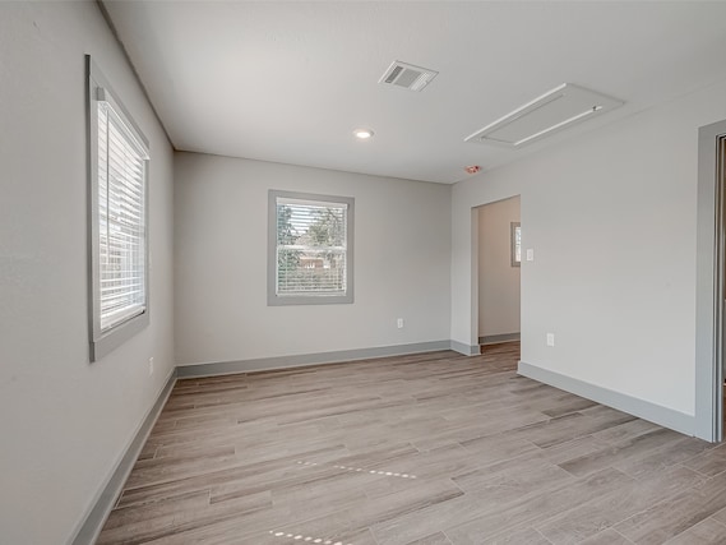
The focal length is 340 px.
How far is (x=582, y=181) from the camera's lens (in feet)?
10.4

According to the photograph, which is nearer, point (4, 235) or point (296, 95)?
point (4, 235)

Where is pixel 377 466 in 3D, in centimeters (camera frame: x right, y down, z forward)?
(9, 118, 208)

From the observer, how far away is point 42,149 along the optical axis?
47.3 inches

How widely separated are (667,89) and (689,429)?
240 cm

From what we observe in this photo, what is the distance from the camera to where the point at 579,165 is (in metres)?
3.20

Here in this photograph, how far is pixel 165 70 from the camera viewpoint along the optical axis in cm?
219

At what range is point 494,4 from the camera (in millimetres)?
1603

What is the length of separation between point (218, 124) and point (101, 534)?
2.85m

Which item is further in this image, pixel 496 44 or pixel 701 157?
pixel 701 157

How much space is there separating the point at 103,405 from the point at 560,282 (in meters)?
3.72

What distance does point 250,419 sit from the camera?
2.75 meters

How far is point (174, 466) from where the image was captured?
2086 mm

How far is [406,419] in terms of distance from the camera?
2738 millimetres

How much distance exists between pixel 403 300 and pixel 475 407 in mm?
2025

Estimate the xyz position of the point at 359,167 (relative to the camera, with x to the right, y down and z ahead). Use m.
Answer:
(-0.04, -1.29, 4.25)

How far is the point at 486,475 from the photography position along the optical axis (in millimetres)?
1980

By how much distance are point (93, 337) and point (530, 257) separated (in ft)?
12.5

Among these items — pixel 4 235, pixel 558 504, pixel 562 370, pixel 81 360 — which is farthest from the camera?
pixel 562 370

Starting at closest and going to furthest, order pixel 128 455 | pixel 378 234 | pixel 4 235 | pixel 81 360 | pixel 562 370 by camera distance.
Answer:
pixel 4 235
pixel 81 360
pixel 128 455
pixel 562 370
pixel 378 234

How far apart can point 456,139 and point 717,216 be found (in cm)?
201

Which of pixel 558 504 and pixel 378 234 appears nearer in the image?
pixel 558 504

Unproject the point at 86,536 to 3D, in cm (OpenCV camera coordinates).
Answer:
(-116, 111, 146)
